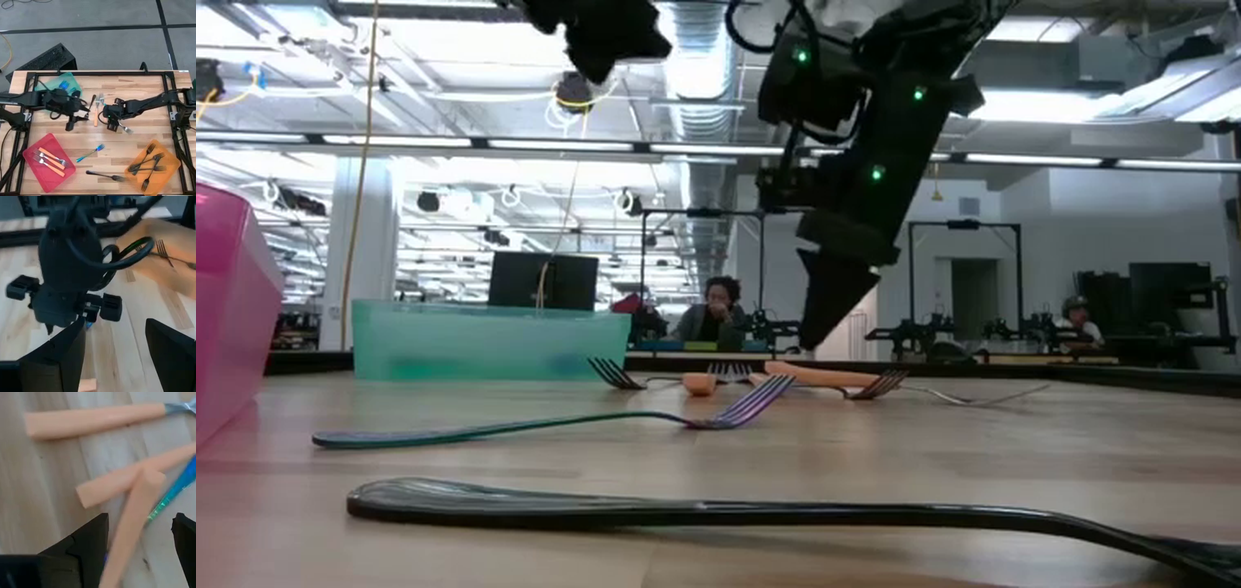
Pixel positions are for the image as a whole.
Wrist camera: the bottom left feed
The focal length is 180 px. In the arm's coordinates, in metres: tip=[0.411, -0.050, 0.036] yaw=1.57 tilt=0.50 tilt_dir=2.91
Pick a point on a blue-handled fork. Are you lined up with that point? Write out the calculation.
Blue-handled fork: pixel (182, 485)
Spot straight below the gripper: (132, 519)
Offset right in the image ≈ 0.045 m
Offset up in the image ≈ 0.029 m
Image right, in the arm's axes = (cos(yaw), sin(yaw)) = (cos(1.57), sin(1.57)) = (0.001, 1.000)
Image up, in the arm's axes = (-sin(yaw), cos(yaw)) = (-1.000, 0.001)
Move = offset right * image right + offset up * image up = 0.045 * (0.001, 1.000) + 0.029 * (-1.000, 0.001) = (-0.029, 0.045) m
Goal = tip + move = (0.411, -0.050) + (-0.029, 0.045) = (0.382, -0.005) m
Length of the move = sqrt((-0.029)^2 + 0.045^2) = 0.054 m
Lined up (within 0.02 m)? 0.054 >= 0.02, so no
